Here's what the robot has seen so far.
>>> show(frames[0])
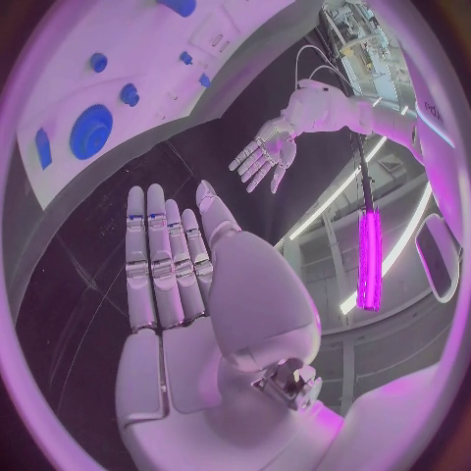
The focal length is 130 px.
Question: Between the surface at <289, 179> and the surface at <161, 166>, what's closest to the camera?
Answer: The surface at <161, 166>

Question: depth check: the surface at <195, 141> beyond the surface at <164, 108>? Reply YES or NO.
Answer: YES

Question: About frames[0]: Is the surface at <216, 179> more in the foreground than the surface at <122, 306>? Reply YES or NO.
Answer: NO

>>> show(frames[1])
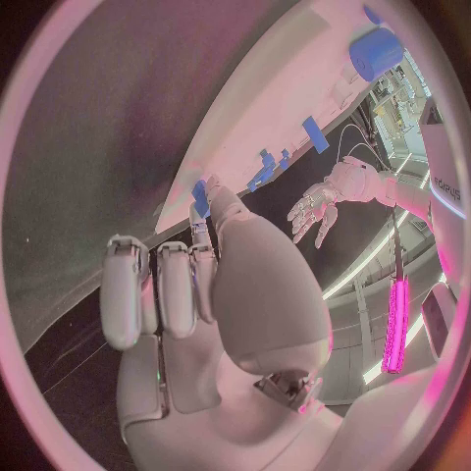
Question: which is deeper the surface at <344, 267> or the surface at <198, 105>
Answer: The surface at <344, 267>

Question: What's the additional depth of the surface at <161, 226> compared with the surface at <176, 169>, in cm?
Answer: Roughly 7.8 cm

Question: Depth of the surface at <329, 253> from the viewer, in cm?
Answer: Roughly 107.1 cm

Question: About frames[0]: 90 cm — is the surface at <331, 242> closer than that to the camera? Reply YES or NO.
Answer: NO

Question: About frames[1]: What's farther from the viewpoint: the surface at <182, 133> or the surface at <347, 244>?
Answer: The surface at <347, 244>

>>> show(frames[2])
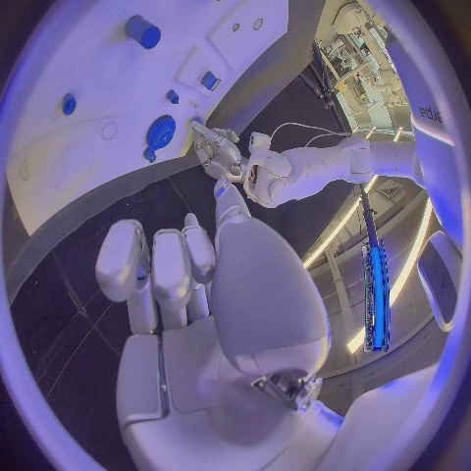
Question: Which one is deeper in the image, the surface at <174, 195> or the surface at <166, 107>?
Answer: The surface at <174, 195>

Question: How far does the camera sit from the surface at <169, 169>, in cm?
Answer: Roughly 36.9 cm

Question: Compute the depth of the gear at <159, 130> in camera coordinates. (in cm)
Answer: Roughly 18.3 cm

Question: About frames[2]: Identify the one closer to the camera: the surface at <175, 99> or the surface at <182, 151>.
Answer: The surface at <175, 99>

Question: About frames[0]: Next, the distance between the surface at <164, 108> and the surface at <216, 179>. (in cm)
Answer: Roughly 81.2 cm

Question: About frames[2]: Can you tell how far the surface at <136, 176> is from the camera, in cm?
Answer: Roughly 24.5 cm

